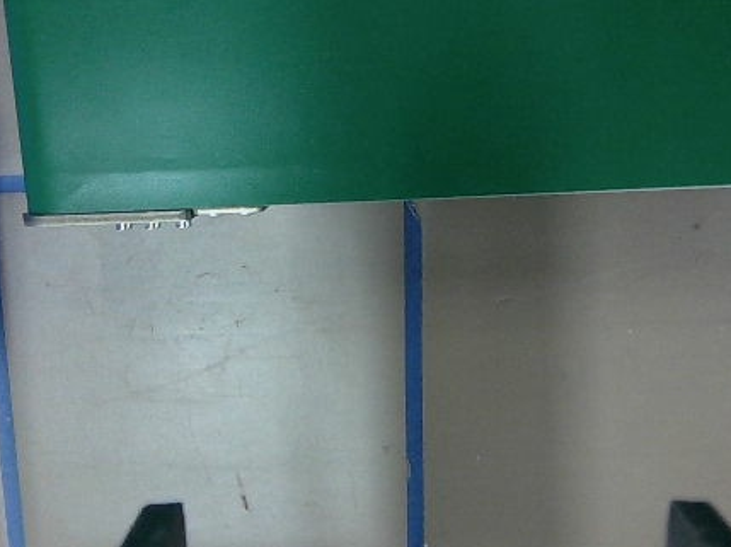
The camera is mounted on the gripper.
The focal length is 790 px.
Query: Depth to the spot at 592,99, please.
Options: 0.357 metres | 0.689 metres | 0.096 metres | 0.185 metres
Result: 0.357 metres
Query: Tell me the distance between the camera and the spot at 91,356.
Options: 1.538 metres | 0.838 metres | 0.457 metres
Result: 0.457 metres
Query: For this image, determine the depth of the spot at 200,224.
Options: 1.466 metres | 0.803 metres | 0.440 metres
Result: 0.440 metres
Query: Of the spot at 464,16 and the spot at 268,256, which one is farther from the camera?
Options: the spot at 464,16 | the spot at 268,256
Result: the spot at 268,256
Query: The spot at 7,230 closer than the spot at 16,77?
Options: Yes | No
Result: No
